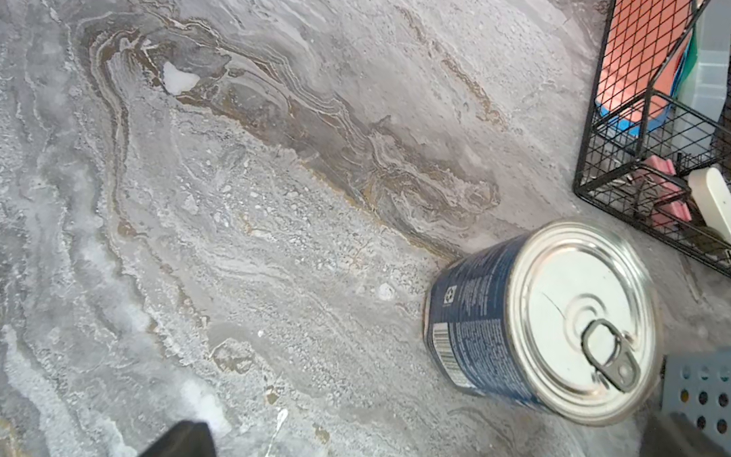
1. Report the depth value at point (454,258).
Around 30.9 centimeters.
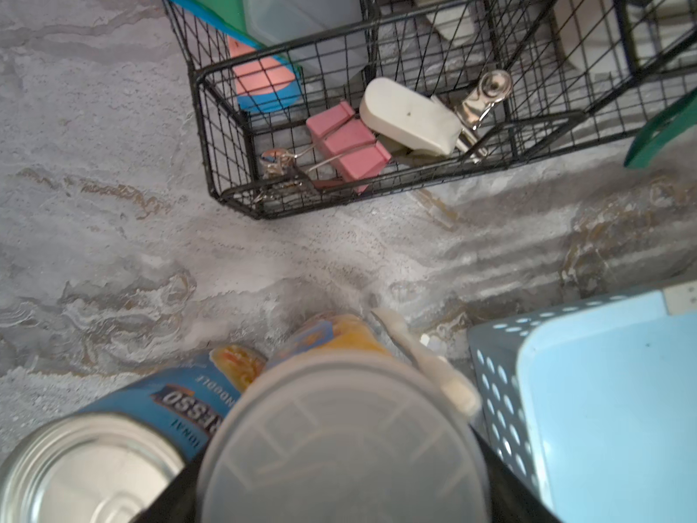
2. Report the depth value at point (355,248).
Around 21.0 centimeters.
